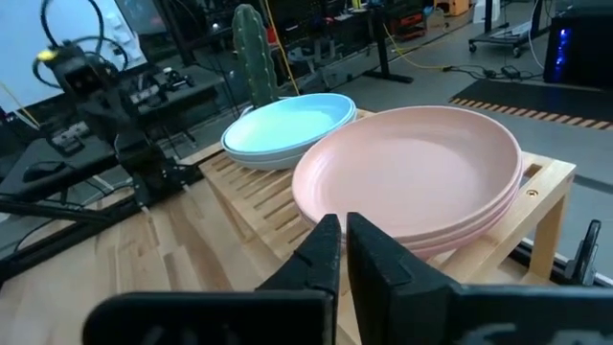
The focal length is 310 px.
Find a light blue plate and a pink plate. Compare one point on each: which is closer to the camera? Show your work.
Light blue plate: pixel (292, 123), depth ≈ 49.9 cm
Pink plate: pixel (416, 167), depth ≈ 30.3 cm
Depths: 30.3 < 49.9
Answer: pink plate
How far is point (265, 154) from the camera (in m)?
0.375
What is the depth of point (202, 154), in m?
0.921
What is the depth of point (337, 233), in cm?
8.8
